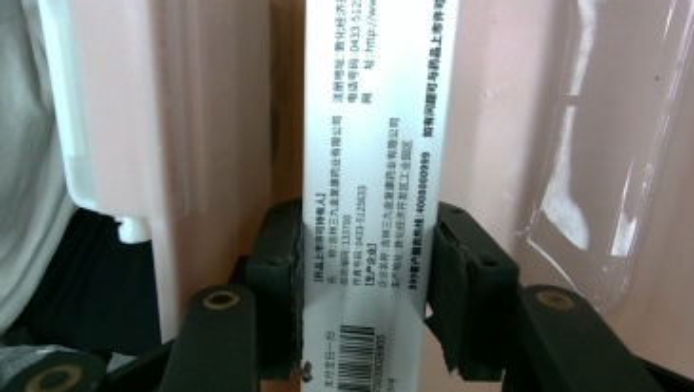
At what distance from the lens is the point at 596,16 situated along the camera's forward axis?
0.524 ft

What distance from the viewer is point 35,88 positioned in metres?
0.20

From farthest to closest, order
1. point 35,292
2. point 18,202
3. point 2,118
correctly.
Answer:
point 35,292
point 18,202
point 2,118

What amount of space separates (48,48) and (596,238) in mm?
199

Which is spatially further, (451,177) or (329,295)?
(451,177)

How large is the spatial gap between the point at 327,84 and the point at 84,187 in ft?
0.17

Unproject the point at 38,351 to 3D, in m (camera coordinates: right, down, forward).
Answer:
(-0.223, 0.112, 0.283)

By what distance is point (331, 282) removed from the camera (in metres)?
0.08

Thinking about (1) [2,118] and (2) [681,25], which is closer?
(2) [681,25]

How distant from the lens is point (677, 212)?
164 mm

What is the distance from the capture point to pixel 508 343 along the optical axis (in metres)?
0.07

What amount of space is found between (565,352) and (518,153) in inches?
5.22

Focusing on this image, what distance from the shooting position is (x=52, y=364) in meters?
0.05

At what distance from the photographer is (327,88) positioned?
6.9 cm

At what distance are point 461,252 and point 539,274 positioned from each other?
136mm

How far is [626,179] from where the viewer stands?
0.570ft

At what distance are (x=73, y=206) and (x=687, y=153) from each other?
0.32 m

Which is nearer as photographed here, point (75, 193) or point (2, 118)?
point (75, 193)

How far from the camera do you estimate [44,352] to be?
0.29 metres

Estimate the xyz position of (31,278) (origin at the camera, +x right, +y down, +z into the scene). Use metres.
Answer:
(-0.201, 0.053, 0.250)

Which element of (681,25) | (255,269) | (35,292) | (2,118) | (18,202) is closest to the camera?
(255,269)

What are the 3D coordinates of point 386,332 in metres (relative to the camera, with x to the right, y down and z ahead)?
(0.008, 0.026, 0.080)

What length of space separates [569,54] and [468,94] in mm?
39
